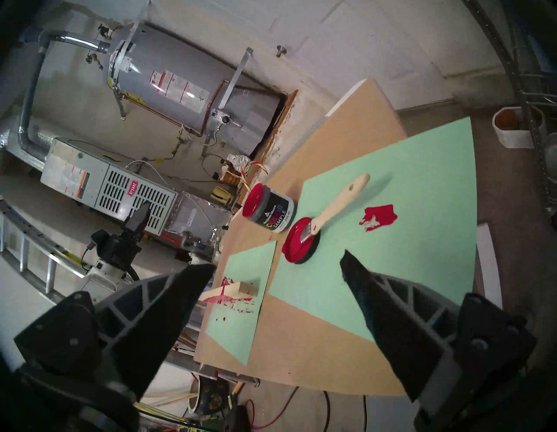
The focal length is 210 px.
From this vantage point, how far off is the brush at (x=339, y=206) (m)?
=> 0.239
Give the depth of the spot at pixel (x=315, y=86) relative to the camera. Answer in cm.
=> 153.6
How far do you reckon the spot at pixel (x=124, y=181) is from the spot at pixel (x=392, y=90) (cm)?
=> 187.3
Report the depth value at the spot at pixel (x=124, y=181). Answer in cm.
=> 138.7
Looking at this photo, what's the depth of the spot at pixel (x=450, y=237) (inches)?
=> 5.9
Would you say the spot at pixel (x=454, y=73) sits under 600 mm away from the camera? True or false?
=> False.
